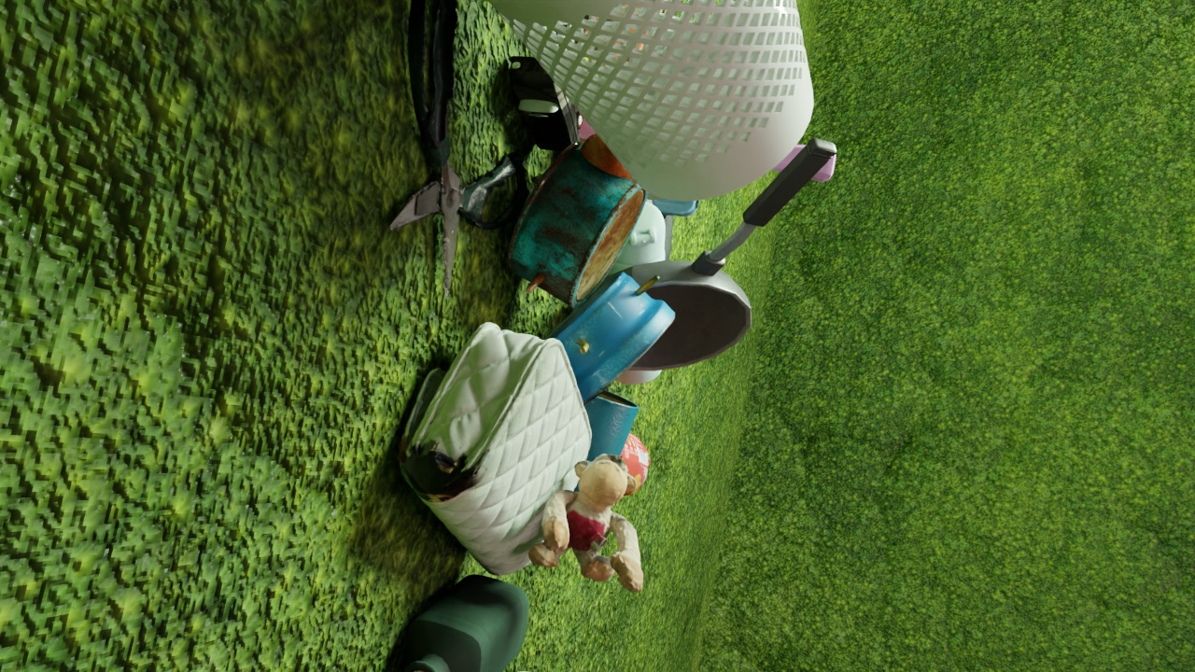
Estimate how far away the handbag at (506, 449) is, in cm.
62.6
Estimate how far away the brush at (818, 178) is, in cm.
73.0
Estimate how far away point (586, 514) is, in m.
0.607
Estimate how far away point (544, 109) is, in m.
0.619
